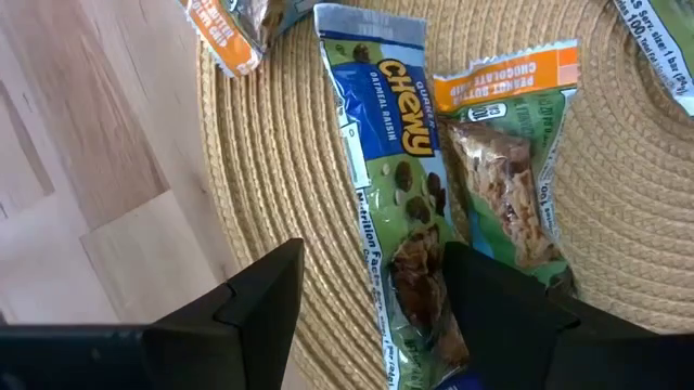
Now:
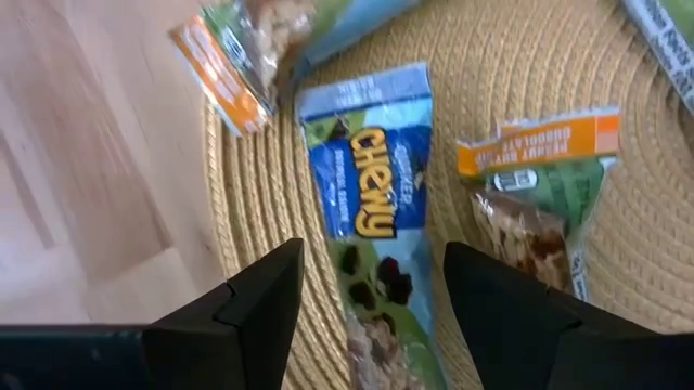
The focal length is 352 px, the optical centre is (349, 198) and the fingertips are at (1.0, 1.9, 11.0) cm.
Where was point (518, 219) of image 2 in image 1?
[490, 145]
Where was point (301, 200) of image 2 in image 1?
[291, 143]
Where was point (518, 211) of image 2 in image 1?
[489, 138]
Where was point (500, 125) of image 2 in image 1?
[473, 63]
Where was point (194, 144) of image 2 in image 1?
[191, 92]
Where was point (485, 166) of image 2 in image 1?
[459, 99]
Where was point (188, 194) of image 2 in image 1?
[183, 141]
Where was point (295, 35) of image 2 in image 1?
out of view
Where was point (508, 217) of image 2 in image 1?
[480, 143]
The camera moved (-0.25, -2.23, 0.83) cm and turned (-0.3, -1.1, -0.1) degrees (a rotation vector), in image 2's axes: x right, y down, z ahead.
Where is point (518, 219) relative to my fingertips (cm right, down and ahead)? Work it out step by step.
Match in image 1: (490, 145)
Lens distortion: small
With the camera's turn undone = (490, 145) rotated by (0.3, 1.1, 0.1) degrees = (498, 143)
Shift in y = 143 - 219 = -76 px
Pixels from centre = 143 - 198 = -55 px
Depth = (focal length · move down - pixels from centre · move ahead) / shift = (352 · (-2.23) - (-55) · 0.83) / (-76) = (-784.96 - (-45.65)) / (-76) = -739.31 / (-76) = 9.7 cm
Right of the camera = (x - centre x) · depth / focal length = (518 - 349) · 9.7 / 352 = 4.7 cm
Down from the camera = (y - centre y) · depth / focal length = (219 - 198) · 9.7 / 352 = 0.6 cm
From the fingertips = (right, down, depth) - fingertips = (4.7, 0.6, 9.7) - (1.0, 1.9, 11.0) = (3.7, -1.3, -1.3) cm
Between the fingers? maybe
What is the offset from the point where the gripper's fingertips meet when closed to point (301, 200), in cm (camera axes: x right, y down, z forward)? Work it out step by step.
Match in image 1: (291, 143)
Lens distortion: small
With the camera's turn undone = (291, 143) rotated by (0.3, 1.1, 0.1) degrees = (298, 141)
Shift in y = 141 - 200 = -59 px
Pixels from centre = 141 - 198 = -57 px
Depth = (focal length · move down - pixels from centre · move ahead) / shift = (352 · (-2.23) - (-57) · 0.83) / (-59) = (-784.96 - (-47.31)) / (-59) = -737.65 / (-59) = 12.5 cm
Right of the camera = (x - centre x) · depth / focal length = (301 - 349) · 12.5 / 352 = -1.7 cm
Down from the camera = (y - centre y) · depth / focal length = (200 - 198) · 12.5 / 352 = 0.1 cm
From the fingertips = (right, down, depth) - fingertips = (-1.7, 0.1, 12.5) - (1.0, 1.9, 11.0) = (-2.7, -1.8, 1.5) cm
Between the fingers? no
